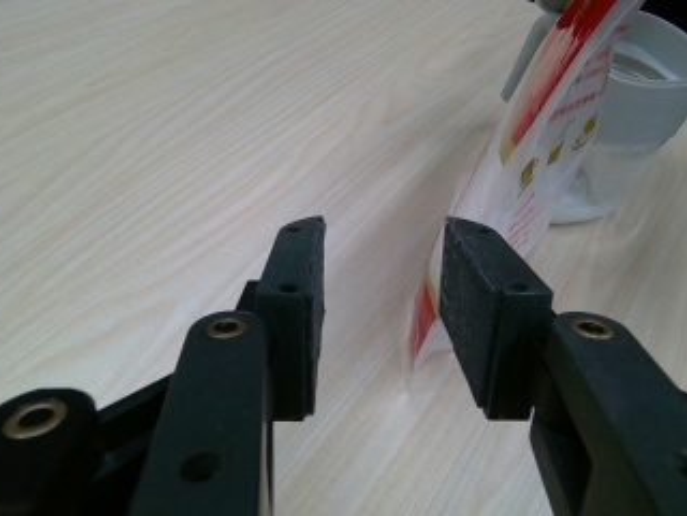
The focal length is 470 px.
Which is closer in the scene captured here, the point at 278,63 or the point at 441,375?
the point at 441,375

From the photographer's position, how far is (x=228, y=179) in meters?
0.29

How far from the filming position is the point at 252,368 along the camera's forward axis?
6.7cm

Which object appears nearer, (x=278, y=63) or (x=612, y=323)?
(x=612, y=323)

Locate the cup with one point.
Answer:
(640,97)

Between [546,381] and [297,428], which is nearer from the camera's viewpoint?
[546,381]

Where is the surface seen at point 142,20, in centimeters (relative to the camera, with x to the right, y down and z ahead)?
(-17.3, -20.5, 40.5)

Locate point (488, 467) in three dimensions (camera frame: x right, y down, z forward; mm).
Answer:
(63, 91, 200)

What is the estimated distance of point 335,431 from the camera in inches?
8.05

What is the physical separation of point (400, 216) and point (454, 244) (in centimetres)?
18.6

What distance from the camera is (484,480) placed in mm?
196

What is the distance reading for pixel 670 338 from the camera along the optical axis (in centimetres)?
24.9

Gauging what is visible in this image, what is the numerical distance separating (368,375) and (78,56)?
0.33 m

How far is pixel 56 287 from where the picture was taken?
9.31 inches

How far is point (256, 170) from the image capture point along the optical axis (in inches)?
11.87

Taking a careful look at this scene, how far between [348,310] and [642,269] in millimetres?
184

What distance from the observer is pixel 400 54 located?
1.342 feet

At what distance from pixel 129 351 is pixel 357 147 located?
7.65 inches
